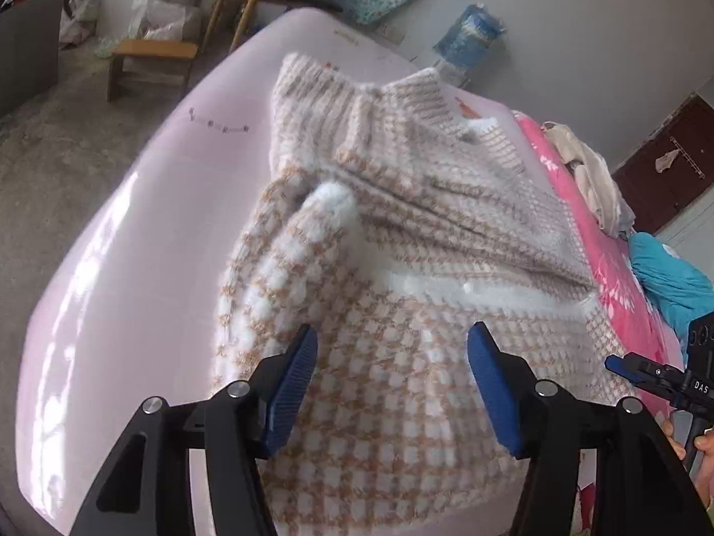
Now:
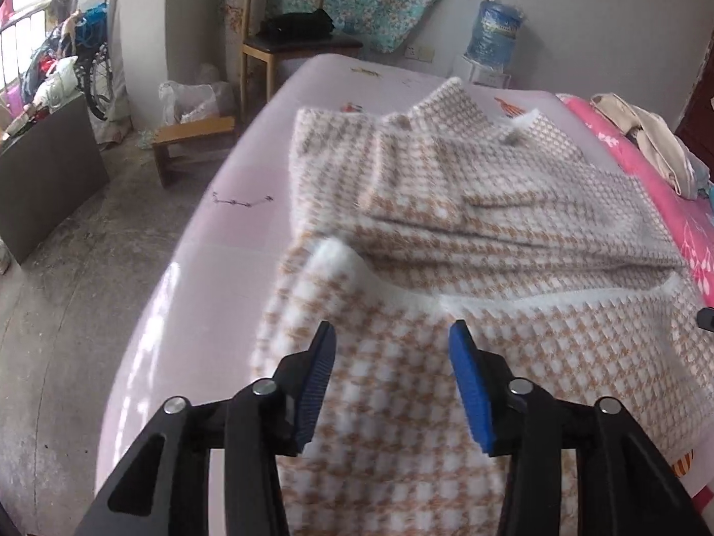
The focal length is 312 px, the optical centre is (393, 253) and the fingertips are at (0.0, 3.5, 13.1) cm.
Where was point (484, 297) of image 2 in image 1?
[435, 276]
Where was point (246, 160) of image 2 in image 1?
[225, 87]
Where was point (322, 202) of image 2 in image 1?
[303, 144]
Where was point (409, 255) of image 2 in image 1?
[371, 212]
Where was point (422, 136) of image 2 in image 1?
[396, 112]
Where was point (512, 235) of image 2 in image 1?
[459, 218]
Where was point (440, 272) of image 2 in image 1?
[393, 233]
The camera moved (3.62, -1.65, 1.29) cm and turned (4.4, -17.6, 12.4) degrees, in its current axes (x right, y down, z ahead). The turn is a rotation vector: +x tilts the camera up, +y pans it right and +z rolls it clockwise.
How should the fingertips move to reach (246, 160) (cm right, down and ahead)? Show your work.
Match in image 1: (225, 87)
Lens distortion: too large to triangulate
Depth by eye ≈ 26.2 cm
Right of the camera ≈ -13.9 cm
Down from the camera ≈ -8.7 cm
Offset = (right, down, depth) - fingertips = (-13.9, -8.7, 26.2) - (0.0, 3.5, 13.1) = (-13.9, -12.2, 13.1) cm
Between the fingers? no
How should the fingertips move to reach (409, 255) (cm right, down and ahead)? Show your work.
Match in image 1: (371, 212)
Lens distortion: small
Corrected for the turn = (371, 212) rotated by (-4.4, 17.6, -12.4) degrees = (461, 231)
Shift in x = 461 - 409 = 52 px
Pixels from centre = 461 - 393 = 68 px
Depth = (focal length * move right - pixels from centre * move ahead) / shift = (312 * 3.62 - 68 * 1.29) / 52 = (1129.44 - 87.72) / 52 = 1041.72 / 52 = 20.0 cm
Right of the camera = (x - centre x) * depth / focal length = (409 - 393) * 20.0 / 312 = 1.0 cm
Down from the camera = (y - centre y) * depth / focal length = (255 - 253) * 20.0 / 312 = 0.1 cm
Offset = (right, down, depth) - fingertips = (1.0, 0.1, 20.0) - (0.0, 3.5, 13.1) = (1.0, -3.4, 6.9) cm
Between the fingers? no
